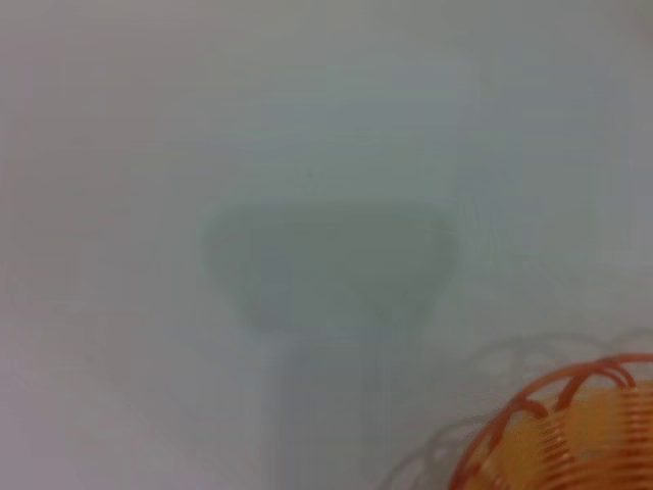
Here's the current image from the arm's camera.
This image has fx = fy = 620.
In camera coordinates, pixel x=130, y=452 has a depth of 248 mm.
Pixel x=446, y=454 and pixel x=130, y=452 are 124 mm apart.
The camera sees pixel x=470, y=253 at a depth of 283 mm.
